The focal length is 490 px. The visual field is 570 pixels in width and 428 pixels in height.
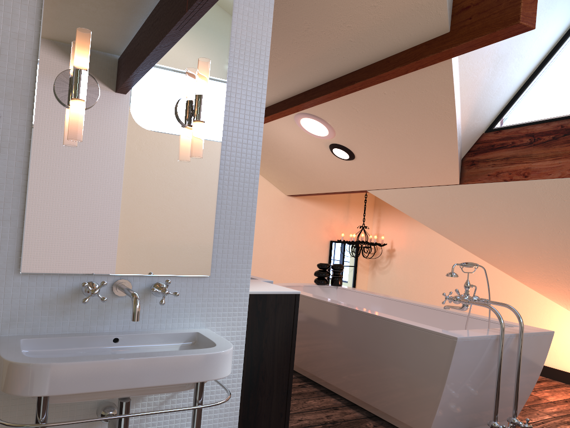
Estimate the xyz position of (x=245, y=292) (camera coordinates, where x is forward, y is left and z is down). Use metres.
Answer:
(1.86, 0.15, 0.22)

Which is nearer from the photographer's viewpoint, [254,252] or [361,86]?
[361,86]

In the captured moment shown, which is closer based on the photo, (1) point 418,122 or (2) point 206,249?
(2) point 206,249

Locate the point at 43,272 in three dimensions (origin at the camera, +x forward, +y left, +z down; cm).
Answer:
(150, 73, 12)

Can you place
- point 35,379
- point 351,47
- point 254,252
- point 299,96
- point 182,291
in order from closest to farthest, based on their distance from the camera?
point 35,379 → point 182,291 → point 351,47 → point 299,96 → point 254,252

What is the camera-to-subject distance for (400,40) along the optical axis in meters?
2.58

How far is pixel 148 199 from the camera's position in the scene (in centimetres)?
165

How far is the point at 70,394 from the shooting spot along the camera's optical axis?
132cm

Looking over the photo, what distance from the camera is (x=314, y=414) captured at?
310 centimetres

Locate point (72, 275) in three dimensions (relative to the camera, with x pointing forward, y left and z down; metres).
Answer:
(1.56, 0.67, 0.13)

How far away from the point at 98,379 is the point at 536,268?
322 cm

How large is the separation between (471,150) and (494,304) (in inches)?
50.2

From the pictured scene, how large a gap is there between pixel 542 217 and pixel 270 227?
317 centimetres

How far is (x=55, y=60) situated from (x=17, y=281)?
0.68m

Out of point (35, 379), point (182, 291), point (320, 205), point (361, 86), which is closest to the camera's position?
point (35, 379)

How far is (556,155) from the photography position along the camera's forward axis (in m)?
3.00

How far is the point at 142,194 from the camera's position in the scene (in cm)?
164

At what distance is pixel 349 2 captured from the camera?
8.18ft

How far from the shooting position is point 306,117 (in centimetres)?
384

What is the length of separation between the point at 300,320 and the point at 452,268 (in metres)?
1.33

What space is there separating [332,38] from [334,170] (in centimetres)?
182

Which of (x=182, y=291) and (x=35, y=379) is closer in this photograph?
(x=35, y=379)

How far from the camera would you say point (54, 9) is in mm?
1508
